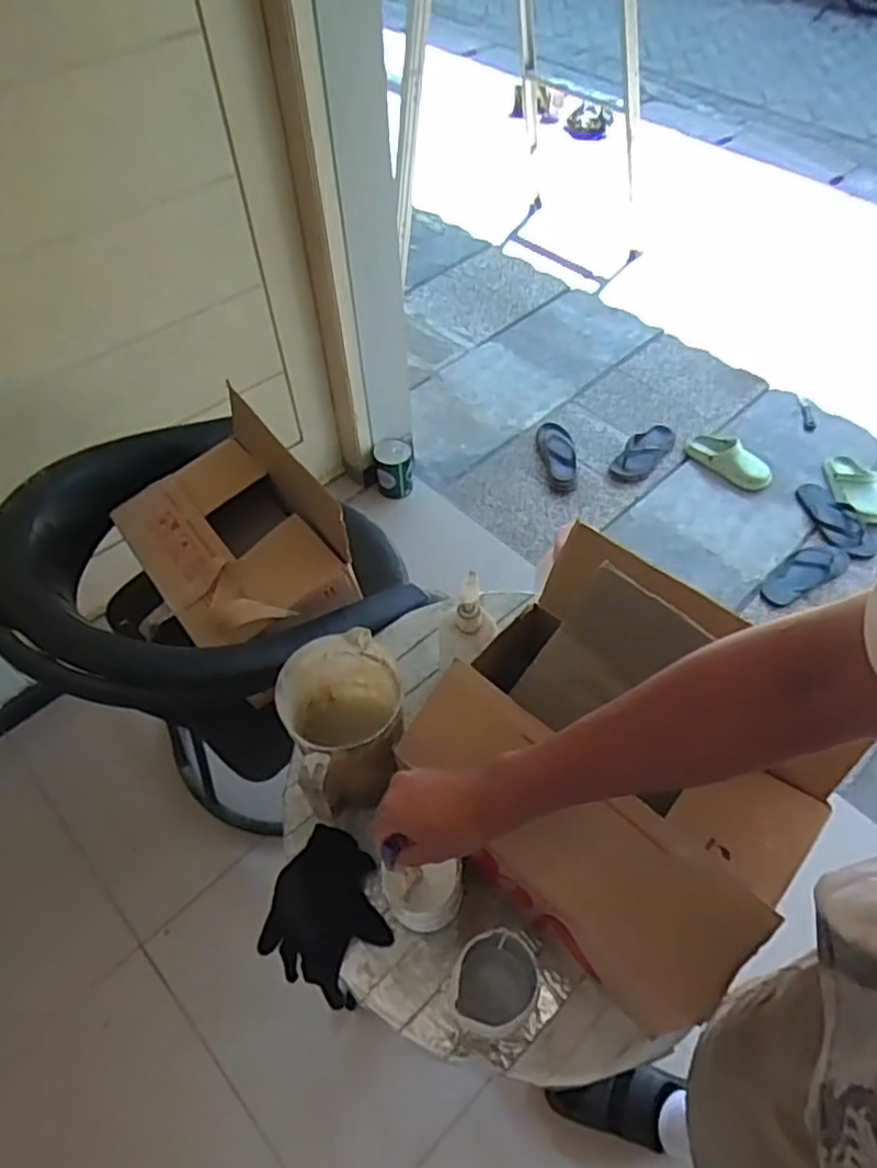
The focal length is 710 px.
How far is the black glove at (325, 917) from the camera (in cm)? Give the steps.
Edges: (367, 852), (290, 983)
Real size ≈ 17.8 cm
Size in pixels = √((367 − 290)² + (983 − 852)²) = 152 px
Distance = focal length × real size ÷ size in pixels = 710 × 17.8 ÷ 152 = 83.1 cm
